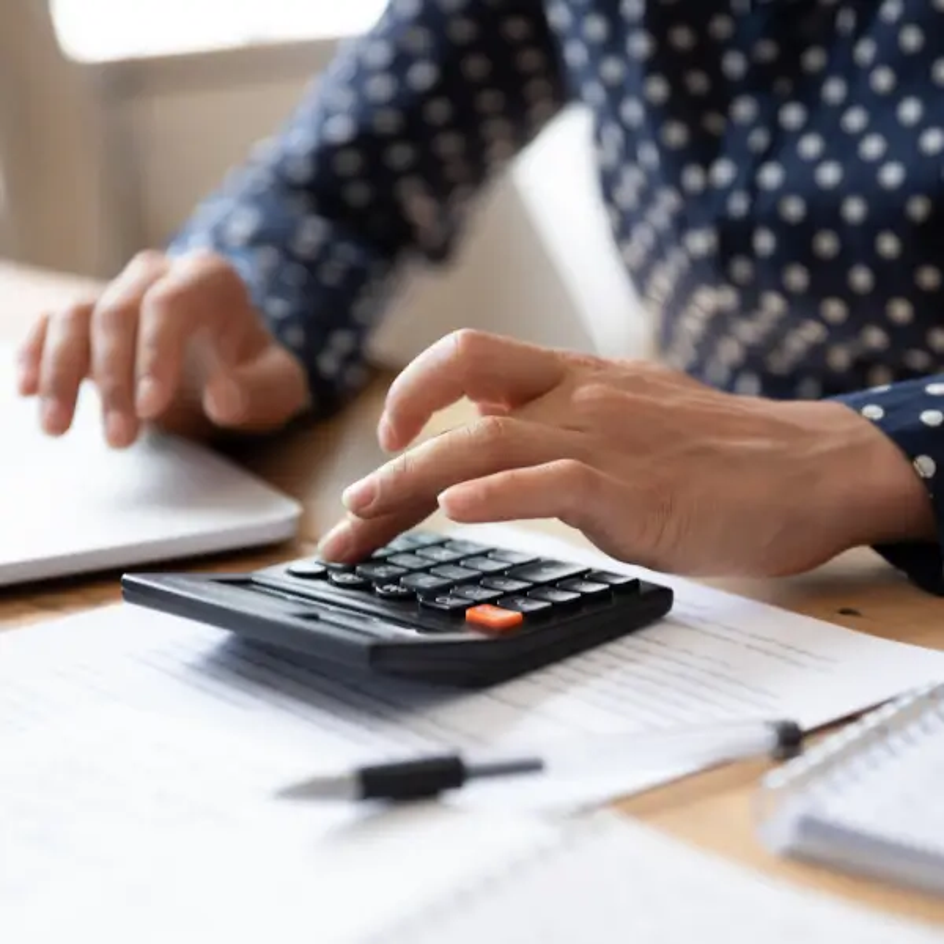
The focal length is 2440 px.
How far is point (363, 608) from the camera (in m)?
0.748
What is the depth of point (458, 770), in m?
0.664
